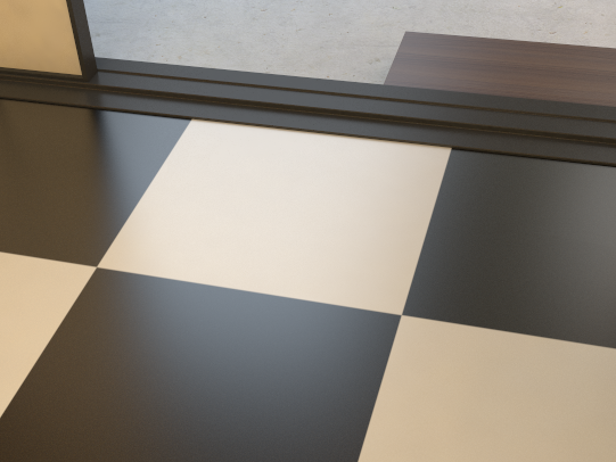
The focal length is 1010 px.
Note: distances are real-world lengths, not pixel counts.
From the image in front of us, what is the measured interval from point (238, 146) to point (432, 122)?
1.56 feet

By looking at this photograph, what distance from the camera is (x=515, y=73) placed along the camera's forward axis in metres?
2.75

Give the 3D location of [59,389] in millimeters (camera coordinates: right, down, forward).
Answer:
(-469, 300, 1865)

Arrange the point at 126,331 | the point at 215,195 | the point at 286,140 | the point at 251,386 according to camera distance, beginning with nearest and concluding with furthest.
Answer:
the point at 251,386, the point at 126,331, the point at 215,195, the point at 286,140

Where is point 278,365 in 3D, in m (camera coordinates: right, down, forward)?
(-0.06, 0.26, 1.89)

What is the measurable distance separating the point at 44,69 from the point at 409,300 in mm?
1312

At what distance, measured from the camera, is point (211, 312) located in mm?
2017

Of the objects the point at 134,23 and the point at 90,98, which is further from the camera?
the point at 134,23

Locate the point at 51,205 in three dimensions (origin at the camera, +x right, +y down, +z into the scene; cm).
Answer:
(-60, -6, 232)

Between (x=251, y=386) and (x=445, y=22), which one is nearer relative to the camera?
(x=251, y=386)

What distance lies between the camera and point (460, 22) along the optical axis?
320 cm

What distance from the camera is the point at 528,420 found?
1.77 metres

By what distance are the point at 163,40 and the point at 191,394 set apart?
5.40ft

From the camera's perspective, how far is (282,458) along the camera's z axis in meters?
1.72

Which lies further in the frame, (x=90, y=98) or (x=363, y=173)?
(x=90, y=98)

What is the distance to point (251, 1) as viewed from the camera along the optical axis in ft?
11.1

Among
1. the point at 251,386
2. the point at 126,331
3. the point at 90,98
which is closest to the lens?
the point at 251,386

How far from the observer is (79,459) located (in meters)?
1.73

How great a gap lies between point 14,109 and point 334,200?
0.95m

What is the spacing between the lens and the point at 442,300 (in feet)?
6.62

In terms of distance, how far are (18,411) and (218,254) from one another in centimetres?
56

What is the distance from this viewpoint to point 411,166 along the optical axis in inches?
93.7

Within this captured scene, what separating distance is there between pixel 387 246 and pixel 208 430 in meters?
0.61
